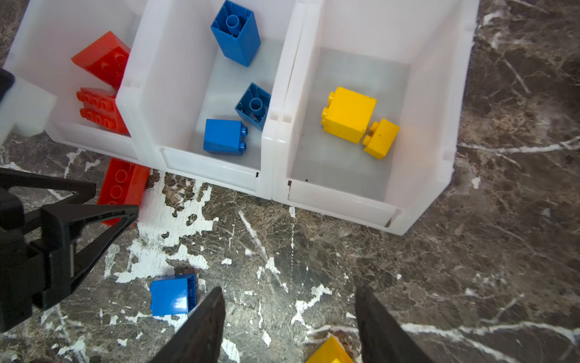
Q: If the yellow lego located at (347, 114) and the small blue lego located at (226, 132) swapped places, which way would the small blue lego located at (226, 132) have to move across the image, left or right?
A: right
Q: Sliding the small blue lego located at (226, 132) away from the yellow lego located at (347, 114)? Push it right or left, as the camera sees it?
A: left
